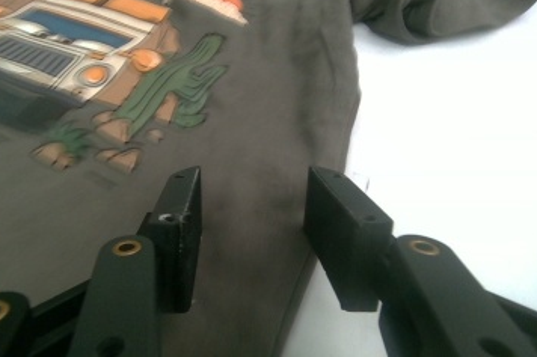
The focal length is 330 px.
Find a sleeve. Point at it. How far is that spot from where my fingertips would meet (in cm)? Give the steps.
Where the fingertips would meet: at (250, 194), depth ~ 11.2 cm
Sleeve: at (412, 18), depth ~ 17.1 cm
Forward = object depth - fingertip depth = 17.1 - 11.2 = 5.9 cm
Right of the fingertips ~ 9.0 cm
Down from the fingertips ~ -8.9 cm
Total distance = sqrt(forward**2 + right**2 + down**2) = sqrt(5.9**2 + 9.0**2 + (-8.9)**2) = 14.0 cm
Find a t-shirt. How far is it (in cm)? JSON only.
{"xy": [82, 94], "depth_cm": 14.7}
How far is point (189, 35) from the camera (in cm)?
17.7
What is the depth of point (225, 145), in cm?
12.2
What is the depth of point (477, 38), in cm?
17.7
